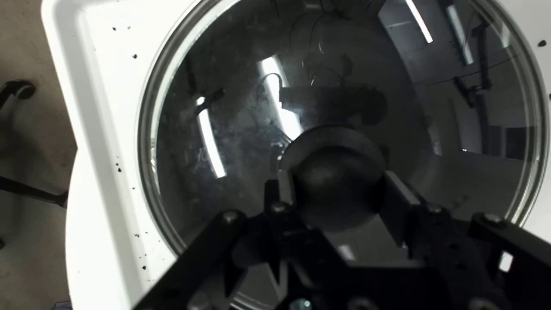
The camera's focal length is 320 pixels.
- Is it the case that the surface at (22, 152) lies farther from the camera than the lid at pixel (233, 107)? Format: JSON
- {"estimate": true}
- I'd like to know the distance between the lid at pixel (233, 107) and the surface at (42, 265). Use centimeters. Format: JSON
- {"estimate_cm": 175.5}
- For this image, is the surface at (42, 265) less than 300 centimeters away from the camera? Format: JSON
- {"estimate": true}
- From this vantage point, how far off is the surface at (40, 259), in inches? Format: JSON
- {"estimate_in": 58.4}
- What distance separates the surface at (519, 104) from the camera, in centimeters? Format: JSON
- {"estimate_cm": 18.8}
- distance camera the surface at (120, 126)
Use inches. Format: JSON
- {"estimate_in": 14.8}
